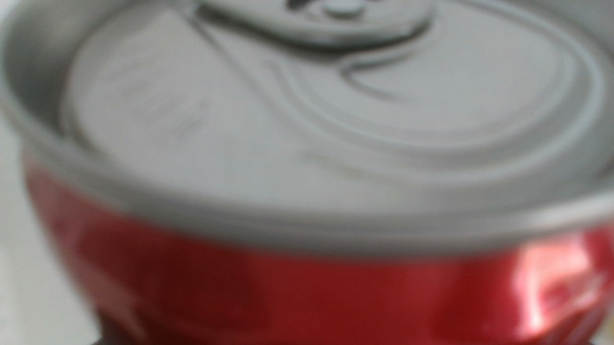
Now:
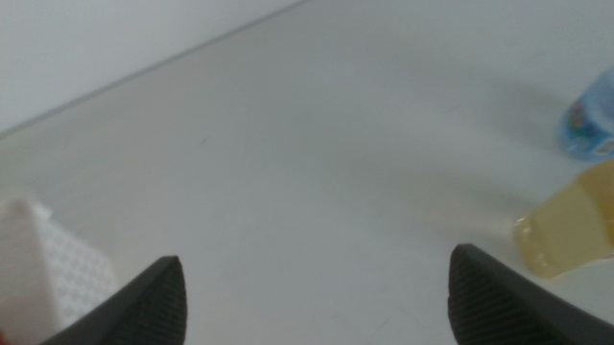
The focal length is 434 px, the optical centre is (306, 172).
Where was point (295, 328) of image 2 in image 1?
out of view
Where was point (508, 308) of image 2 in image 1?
on the gripper
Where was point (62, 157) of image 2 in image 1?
out of view
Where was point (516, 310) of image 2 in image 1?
on the gripper
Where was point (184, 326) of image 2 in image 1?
on the gripper
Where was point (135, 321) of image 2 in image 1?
on the gripper
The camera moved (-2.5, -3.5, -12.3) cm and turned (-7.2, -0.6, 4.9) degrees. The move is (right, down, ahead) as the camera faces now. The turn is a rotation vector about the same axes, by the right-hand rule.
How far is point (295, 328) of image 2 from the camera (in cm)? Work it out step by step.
In image 1: out of view, so can't triangulate
Depth ≈ 39.4 cm
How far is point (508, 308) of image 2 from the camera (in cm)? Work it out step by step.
In image 1: it moves with the camera, so can't triangulate
Depth ≈ 8.9 cm
